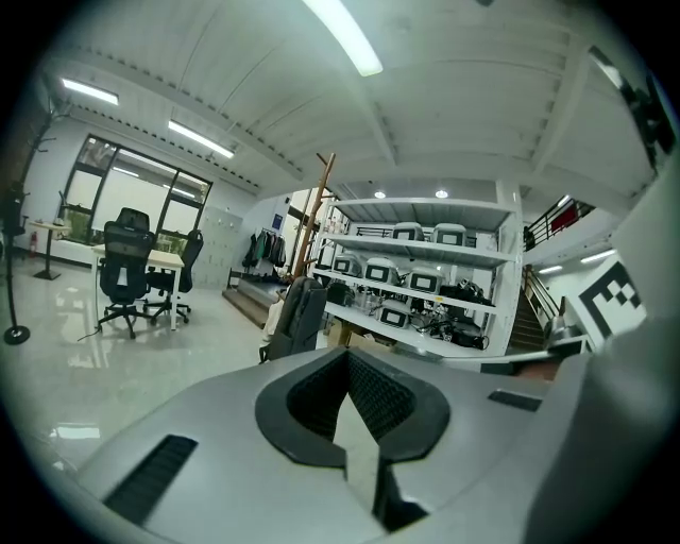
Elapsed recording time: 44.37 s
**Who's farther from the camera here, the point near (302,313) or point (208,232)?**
point (208,232)

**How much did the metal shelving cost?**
I can't tell the shelving's price from a photo.

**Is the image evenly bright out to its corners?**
No, the corners are dark, with the scene showing inside a rounded fisheye view.

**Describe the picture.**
A fisheye view past a grey and black gripper shows a bright indoor room with a desk and office chairs on the left, metal shelves holding grey and black devices in the middle, and stairs on the right.

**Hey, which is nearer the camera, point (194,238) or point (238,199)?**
point (194,238)

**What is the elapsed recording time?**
The elapsed recording time is 44.37 s.

